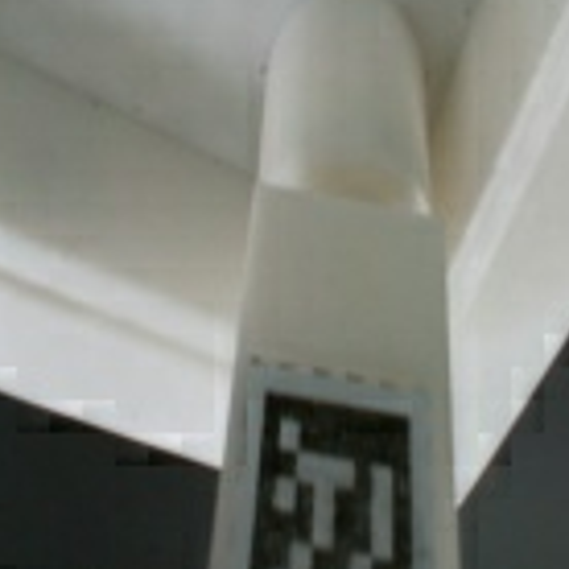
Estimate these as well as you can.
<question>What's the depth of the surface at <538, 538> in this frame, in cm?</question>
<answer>Measured from the camera, the surface at <538, 538> is 21.1 cm away.</answer>
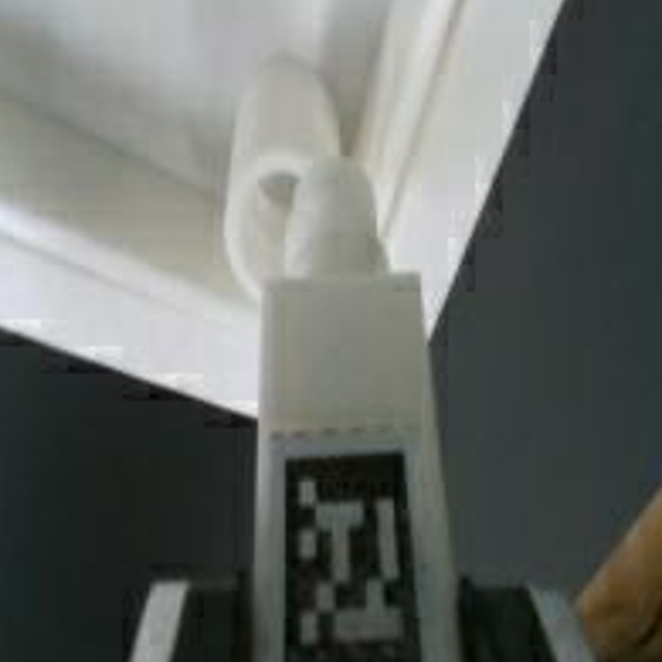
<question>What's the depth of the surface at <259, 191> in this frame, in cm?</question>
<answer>Measured from the camera, the surface at <259, 191> is 16.1 cm away.</answer>
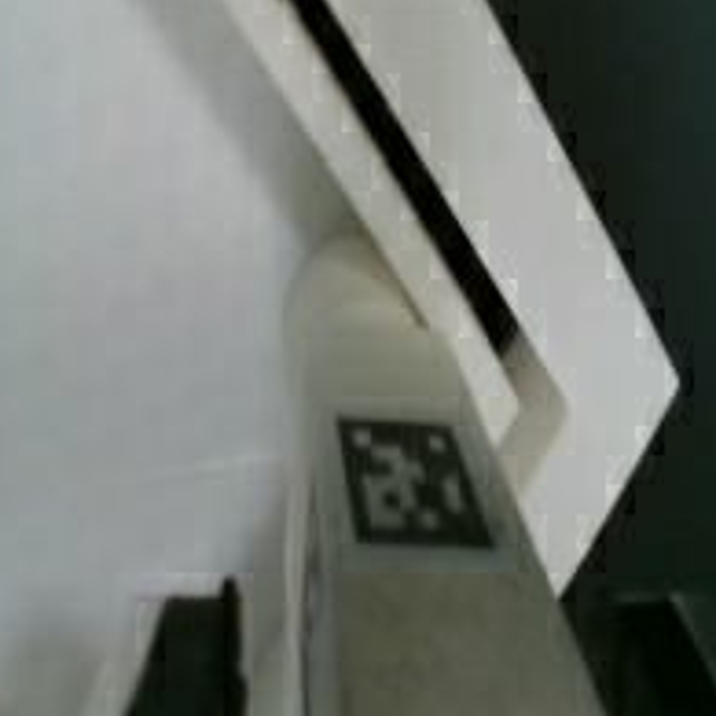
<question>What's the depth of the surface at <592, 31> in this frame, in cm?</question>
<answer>Measured from the camera, the surface at <592, 31> is 13.7 cm away.</answer>
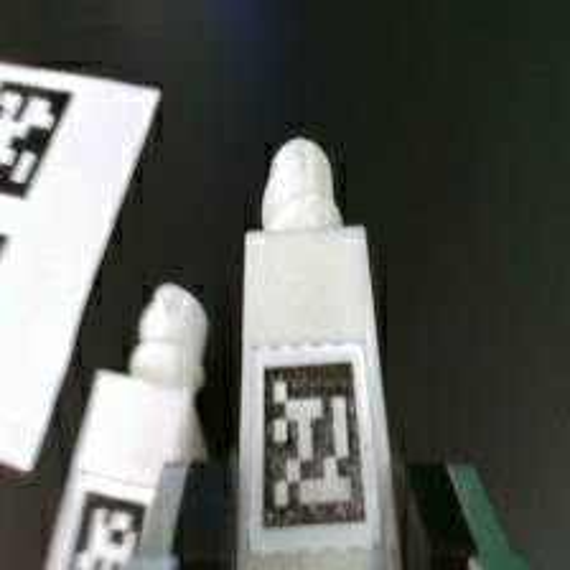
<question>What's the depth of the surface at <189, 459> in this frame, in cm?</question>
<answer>Measured from the camera, the surface at <189, 459> is 12.5 cm away.</answer>
